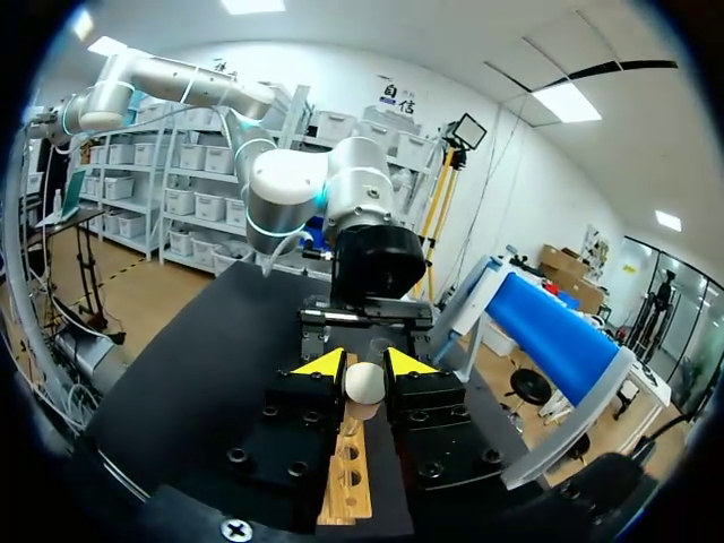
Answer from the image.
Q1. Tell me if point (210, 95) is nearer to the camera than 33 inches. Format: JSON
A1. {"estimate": true}

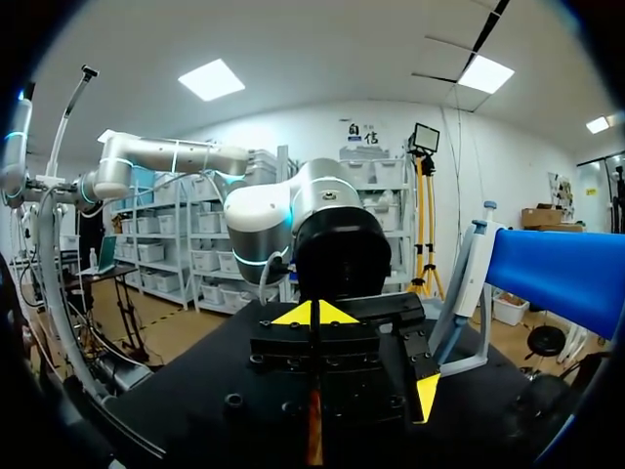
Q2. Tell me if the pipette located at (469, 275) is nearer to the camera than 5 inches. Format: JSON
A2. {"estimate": false}

